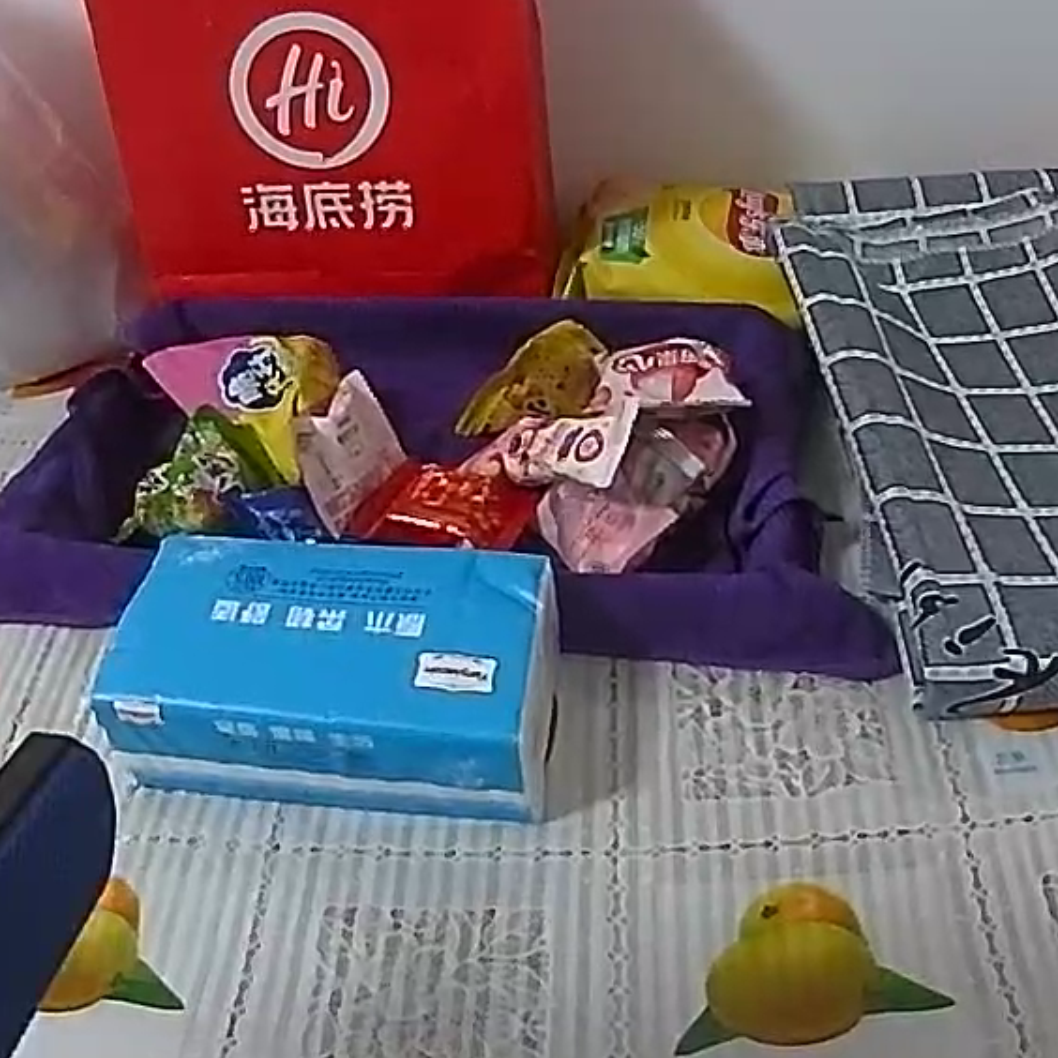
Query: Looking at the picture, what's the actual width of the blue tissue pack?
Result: Best guess: 9.4 cm.
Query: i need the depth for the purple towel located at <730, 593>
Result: Maybe 42.7 cm.
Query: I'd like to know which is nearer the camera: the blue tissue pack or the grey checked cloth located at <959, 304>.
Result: Closer: the blue tissue pack
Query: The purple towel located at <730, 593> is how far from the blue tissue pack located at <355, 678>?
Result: Just about 14.4 cm.
